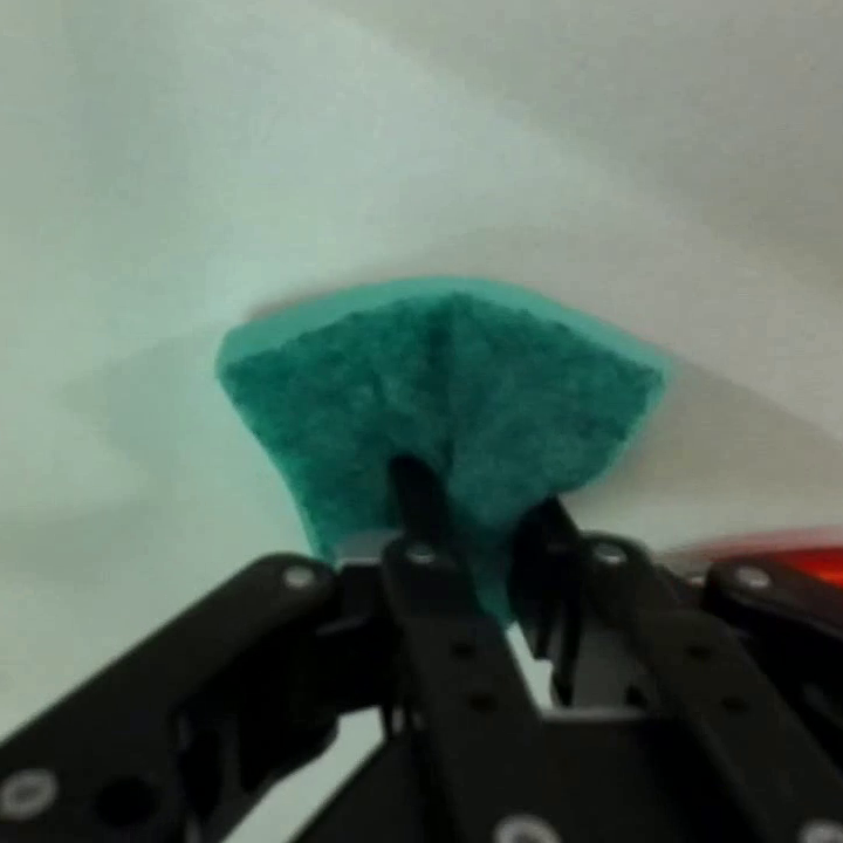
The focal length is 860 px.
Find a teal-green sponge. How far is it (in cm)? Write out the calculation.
Position in the image: (441, 370)
Endpoints: (219, 356), (594, 478)
Size in pixels = sqrt((594 - 219)^2 + (478 - 356)^2) = 394 px
True size ≈ 7.5 cm
Distance = focal length * true size / size in pixels = 860 * 7.5 / 394 = 16.4 cm
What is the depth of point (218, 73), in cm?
16.0
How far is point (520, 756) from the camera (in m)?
0.08
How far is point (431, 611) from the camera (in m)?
0.11
